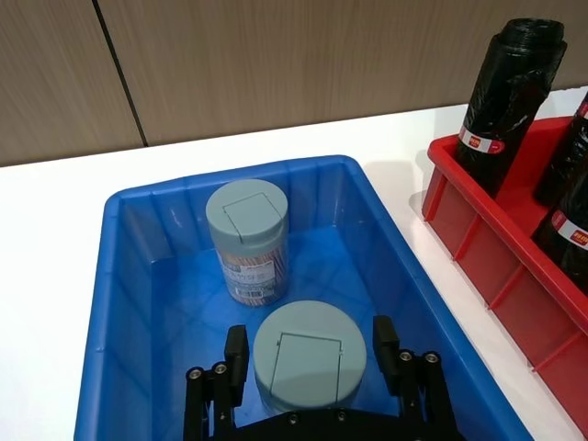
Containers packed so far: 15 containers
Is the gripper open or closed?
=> The gripper is open, with its two fingers spread apart.
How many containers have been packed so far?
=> 15 containers
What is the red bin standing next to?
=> The blue bin
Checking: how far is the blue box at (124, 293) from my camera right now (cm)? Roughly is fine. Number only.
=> 21
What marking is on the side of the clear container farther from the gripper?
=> A label with a barcode
